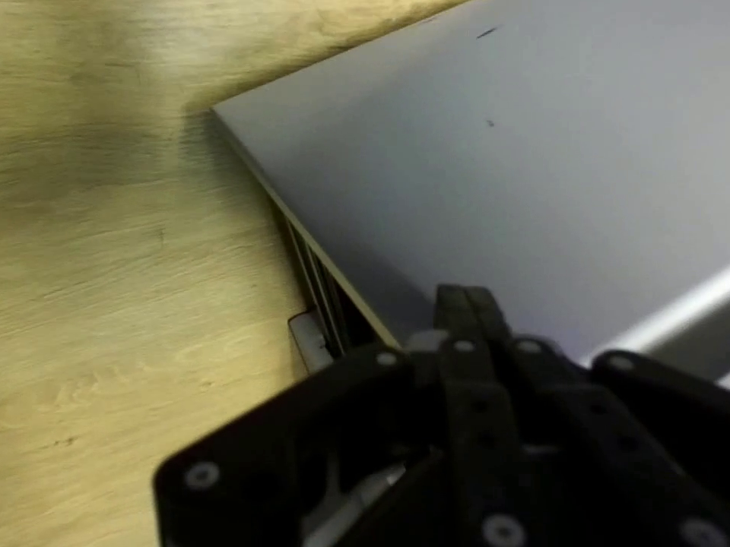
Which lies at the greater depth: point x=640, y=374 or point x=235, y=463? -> Point x=640, y=374, by depth.
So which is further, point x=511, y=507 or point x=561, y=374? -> Point x=561, y=374, by depth.
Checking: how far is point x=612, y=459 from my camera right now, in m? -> 0.090 m, roughly.
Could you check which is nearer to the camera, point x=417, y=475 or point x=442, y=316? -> Point x=417, y=475 is nearer.
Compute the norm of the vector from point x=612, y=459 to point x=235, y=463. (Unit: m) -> The distance is about 0.060 m.
